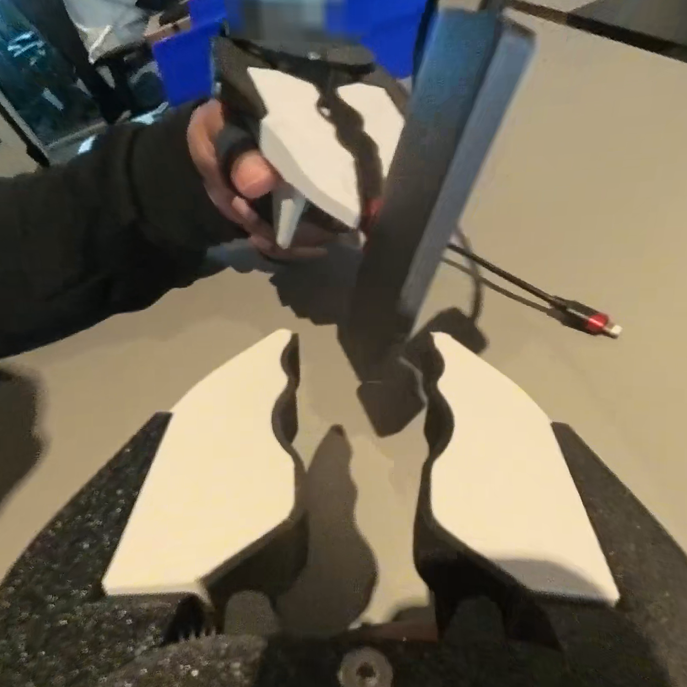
Measured from the camera, pixel x=130, y=1 is 1734 millimetres away.
In camera coordinates, pixel x=317, y=628 has a depth of 155 millimetres.
Checking pixel x=472, y=176 against pixel x=633, y=212, the farther from the camera turns out to be pixel x=633, y=212.
Comparing pixel x=684, y=596 with pixel x=328, y=454, the nearer to the camera is pixel x=684, y=596.
Measured from the camera, pixel x=421, y=456 is 188 millimetres away.
